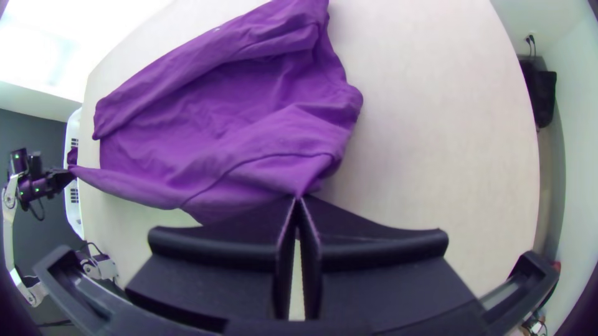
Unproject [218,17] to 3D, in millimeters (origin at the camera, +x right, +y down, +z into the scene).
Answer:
(-140, -216, 305)

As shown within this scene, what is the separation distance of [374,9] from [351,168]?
213mm

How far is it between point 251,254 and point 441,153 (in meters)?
0.233

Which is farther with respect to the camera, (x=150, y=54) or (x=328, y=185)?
(x=150, y=54)

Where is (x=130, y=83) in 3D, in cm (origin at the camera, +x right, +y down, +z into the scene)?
(-34.7, -12.2, 32.6)

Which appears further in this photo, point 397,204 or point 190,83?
point 190,83

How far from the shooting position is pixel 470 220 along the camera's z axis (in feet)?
0.586

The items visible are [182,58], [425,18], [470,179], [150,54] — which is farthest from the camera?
[150,54]

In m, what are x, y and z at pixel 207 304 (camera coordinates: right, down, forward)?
(-0.016, 0.029, 0.027)

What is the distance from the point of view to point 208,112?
0.271 meters

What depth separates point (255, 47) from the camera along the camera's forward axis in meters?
0.226

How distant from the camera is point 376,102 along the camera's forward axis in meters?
0.224

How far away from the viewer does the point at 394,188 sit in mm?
210

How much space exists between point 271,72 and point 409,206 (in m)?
0.222

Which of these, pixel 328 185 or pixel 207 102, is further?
pixel 207 102

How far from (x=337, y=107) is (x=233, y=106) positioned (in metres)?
0.134

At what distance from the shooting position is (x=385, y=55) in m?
0.225

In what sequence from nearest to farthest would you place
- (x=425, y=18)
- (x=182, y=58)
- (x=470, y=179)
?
(x=470, y=179)
(x=425, y=18)
(x=182, y=58)

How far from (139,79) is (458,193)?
1.770 ft

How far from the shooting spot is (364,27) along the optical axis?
23.6 centimetres

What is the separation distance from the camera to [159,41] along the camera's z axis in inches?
13.78

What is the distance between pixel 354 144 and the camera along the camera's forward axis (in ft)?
0.745

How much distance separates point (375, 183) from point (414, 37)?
187mm
